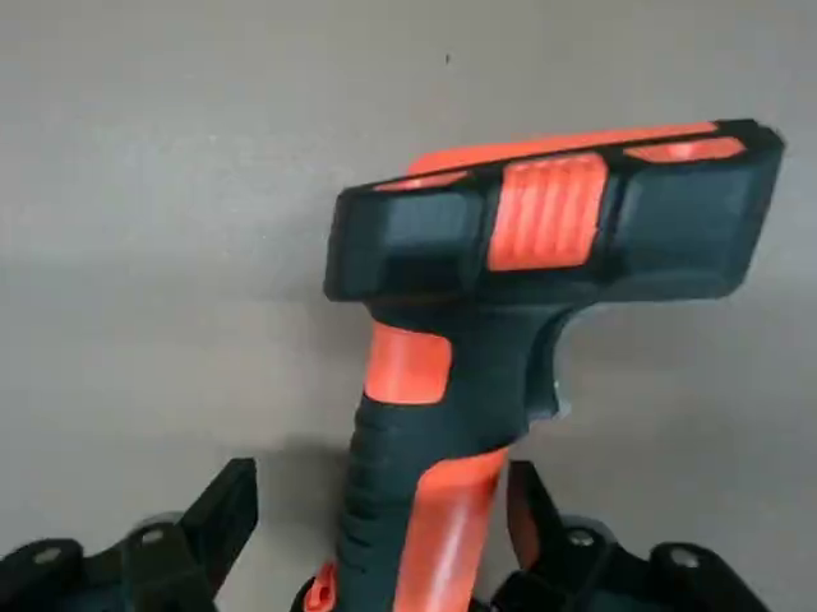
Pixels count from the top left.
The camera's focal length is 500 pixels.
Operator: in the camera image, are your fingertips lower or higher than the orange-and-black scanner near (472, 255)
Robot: lower
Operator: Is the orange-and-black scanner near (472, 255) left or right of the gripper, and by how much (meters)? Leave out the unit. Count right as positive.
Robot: 0.022
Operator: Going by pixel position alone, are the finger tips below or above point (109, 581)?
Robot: above
